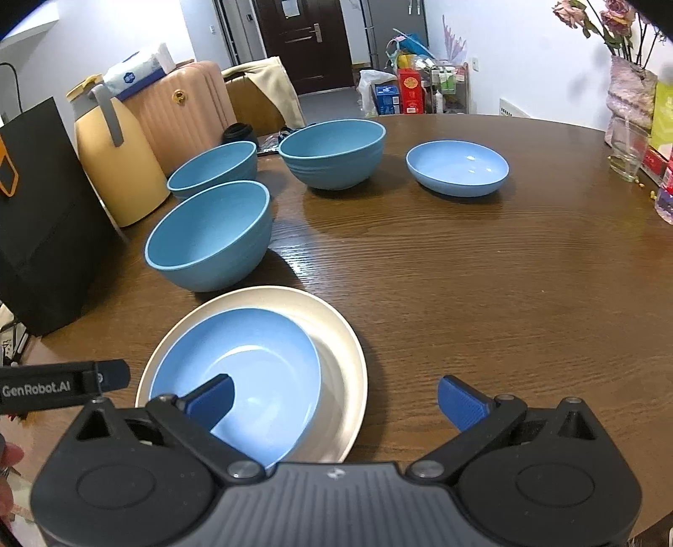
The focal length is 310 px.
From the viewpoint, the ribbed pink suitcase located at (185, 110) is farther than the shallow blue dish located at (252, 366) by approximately 227 millimeters.
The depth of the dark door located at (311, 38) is 3249 millimeters.
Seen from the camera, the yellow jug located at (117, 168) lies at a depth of 412 millimeters.
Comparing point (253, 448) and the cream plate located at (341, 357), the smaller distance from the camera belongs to point (253, 448).
